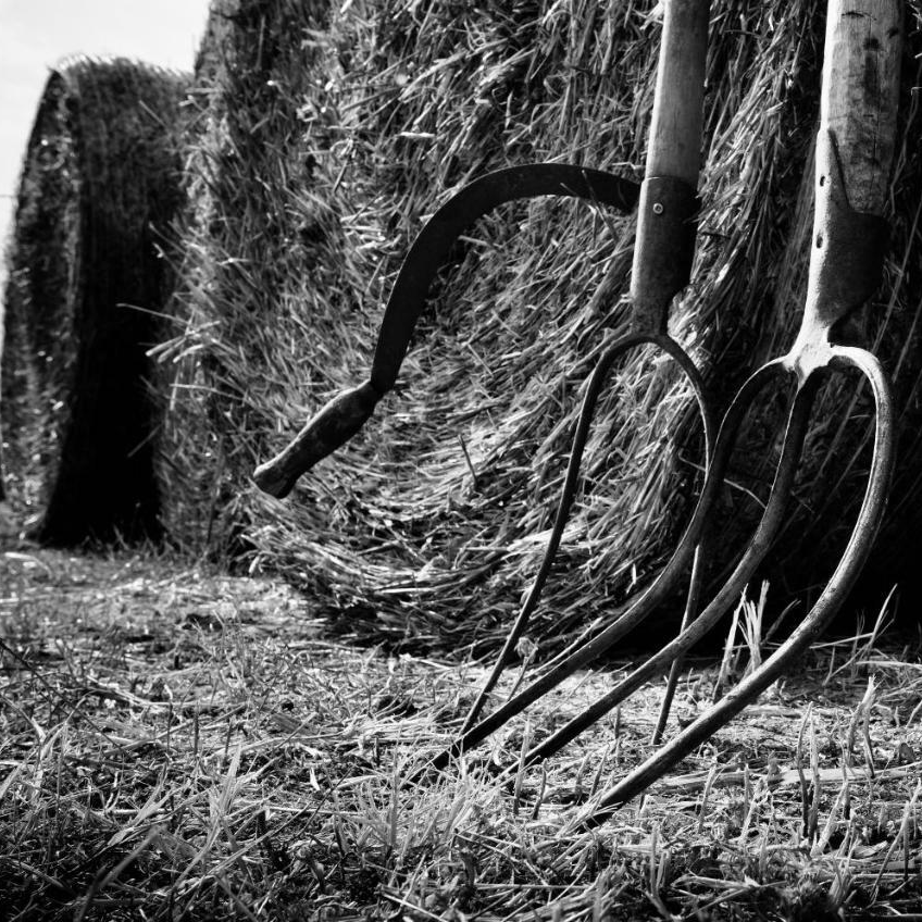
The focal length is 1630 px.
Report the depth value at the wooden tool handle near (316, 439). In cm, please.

About 118 cm

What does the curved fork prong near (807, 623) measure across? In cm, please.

About 1 cm

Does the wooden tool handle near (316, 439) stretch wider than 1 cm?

Yes

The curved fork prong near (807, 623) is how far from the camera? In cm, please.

About 89 cm

